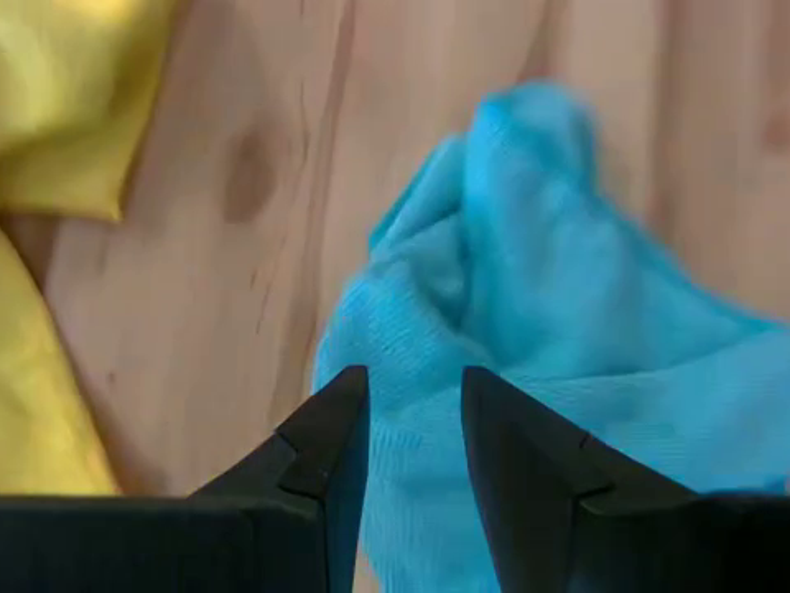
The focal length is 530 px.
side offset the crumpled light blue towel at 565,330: 5 cm right
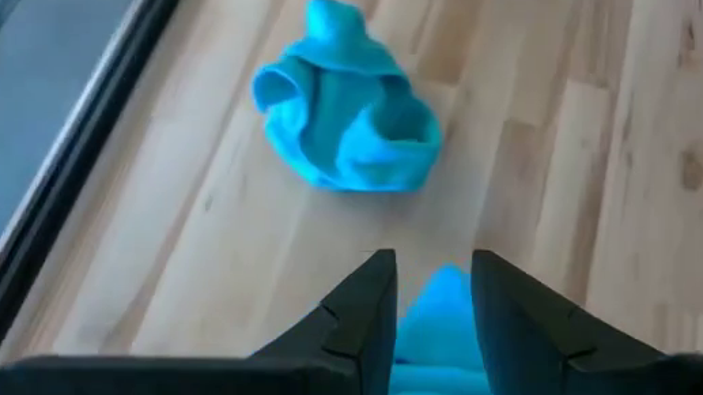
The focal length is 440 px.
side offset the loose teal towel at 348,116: 5 cm left
